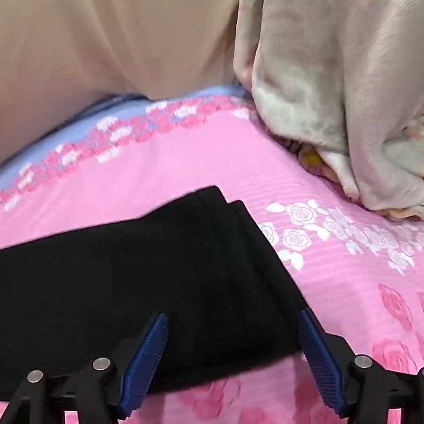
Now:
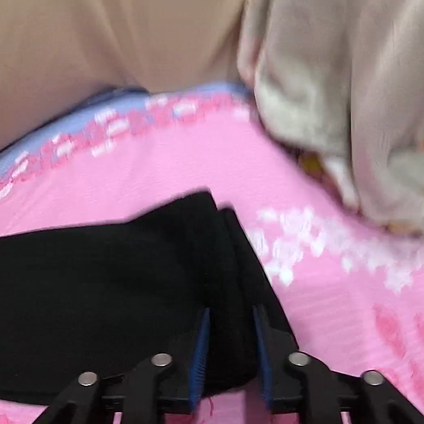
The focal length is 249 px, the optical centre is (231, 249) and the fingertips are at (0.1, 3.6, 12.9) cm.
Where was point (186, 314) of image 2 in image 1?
[200, 303]
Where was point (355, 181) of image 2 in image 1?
[354, 171]
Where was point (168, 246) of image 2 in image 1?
[178, 240]
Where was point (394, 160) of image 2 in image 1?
[388, 149]
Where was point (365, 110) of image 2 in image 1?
[359, 105]
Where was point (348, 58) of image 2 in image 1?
[340, 57]
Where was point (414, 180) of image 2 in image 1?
[408, 167]
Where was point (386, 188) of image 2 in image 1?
[383, 177]
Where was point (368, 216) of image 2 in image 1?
[368, 204]
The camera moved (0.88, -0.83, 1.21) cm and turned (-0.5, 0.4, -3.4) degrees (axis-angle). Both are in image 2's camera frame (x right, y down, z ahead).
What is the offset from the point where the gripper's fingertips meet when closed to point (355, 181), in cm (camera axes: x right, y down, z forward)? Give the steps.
In image 1: (354, 171)
Lens distortion: too large to triangulate
Depth by eye ≈ 20.1 cm
Right of the camera ≈ 11.3 cm
Down from the camera ≈ -6.2 cm
From the fingertips = (right, down, depth) - fingertips = (11.3, -6.2, 20.1) - (0.1, 3.6, 12.9) = (11.2, -9.8, 7.2) cm
Is that point where the fingertips would close? no
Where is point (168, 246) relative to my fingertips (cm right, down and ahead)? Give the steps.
In image 1: (178, 240)
Lens distortion: too large to triangulate
Depth by eye ≈ 15.8 cm
Right of the camera = (x - centre x) × depth / focal length = (168 - 231) × 15.8 / 249 = -4.0 cm
Down from the camera = (y - centre y) × depth / focal length = (246 - 249) × 15.8 / 249 = -0.2 cm
From the fingertips = (right, down, depth) - fingertips = (-4.0, -0.2, 15.8) - (0.1, 3.6, 12.9) = (-4.1, -3.8, 2.9) cm
Is that point where the fingertips would close? no
